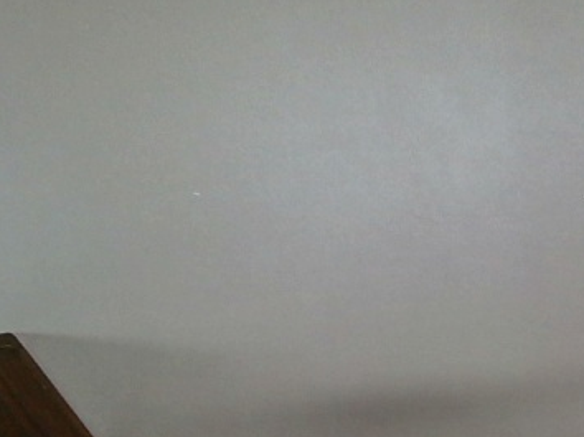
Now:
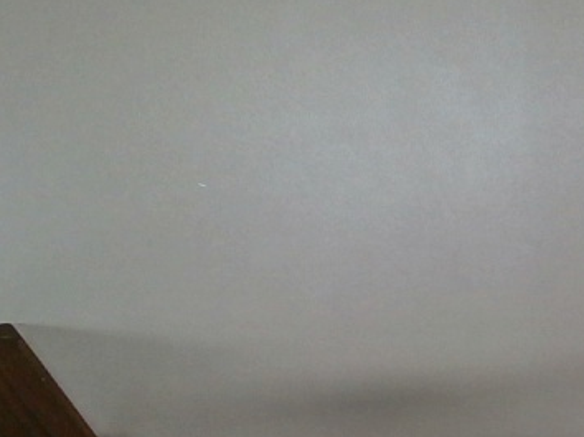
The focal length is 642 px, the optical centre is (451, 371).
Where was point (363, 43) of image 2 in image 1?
[351, 53]
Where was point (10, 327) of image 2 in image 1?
[12, 336]
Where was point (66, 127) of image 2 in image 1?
[64, 140]
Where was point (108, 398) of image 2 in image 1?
[108, 404]
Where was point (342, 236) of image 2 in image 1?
[334, 241]
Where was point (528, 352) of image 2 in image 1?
[519, 351]
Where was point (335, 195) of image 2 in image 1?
[327, 201]
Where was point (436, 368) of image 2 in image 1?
[429, 369]
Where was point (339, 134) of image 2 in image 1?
[329, 141]
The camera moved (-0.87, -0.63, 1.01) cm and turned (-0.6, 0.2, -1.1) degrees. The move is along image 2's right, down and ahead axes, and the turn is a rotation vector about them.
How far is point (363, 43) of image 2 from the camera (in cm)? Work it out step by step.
In image 1: (351, 53)
Lens distortion: small
Corrected for the turn = (351, 53) rotated by (0.6, -0.2, 1.1) degrees = (354, 43)
Parallax in x = 354 − 363 = -9 px, too small to triangulate
Estimated depth ≈ 50.4 cm
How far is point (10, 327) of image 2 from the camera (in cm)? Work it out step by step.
In image 1: (12, 336)
Lens distortion: small
Corrected for the turn = (12, 336) rotated by (0.6, -0.2, 1.1) degrees = (9, 321)
Parallax in y = 321 − 327 = -6 px, too small to triangulate
Estimated depth ≈ 54.3 cm
